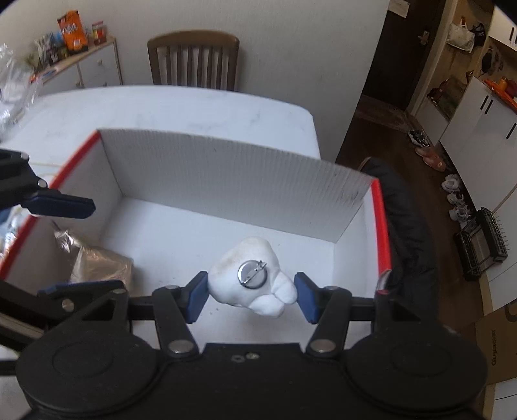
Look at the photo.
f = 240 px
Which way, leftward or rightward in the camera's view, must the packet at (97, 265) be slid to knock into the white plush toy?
Rightward
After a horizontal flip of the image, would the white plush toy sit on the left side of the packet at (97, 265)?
Yes
